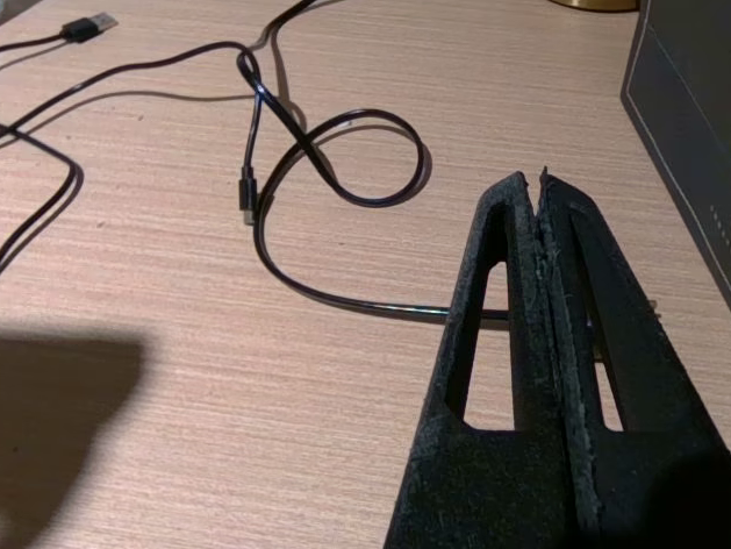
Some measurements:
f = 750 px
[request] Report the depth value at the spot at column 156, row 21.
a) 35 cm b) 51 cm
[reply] b)
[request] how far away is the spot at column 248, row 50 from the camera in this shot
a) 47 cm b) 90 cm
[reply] a)
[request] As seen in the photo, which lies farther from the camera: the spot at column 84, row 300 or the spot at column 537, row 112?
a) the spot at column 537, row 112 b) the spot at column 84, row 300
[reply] a)
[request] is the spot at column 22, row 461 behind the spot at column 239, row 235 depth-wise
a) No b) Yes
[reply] a)
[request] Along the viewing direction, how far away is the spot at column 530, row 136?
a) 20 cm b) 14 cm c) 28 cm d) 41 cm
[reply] d)
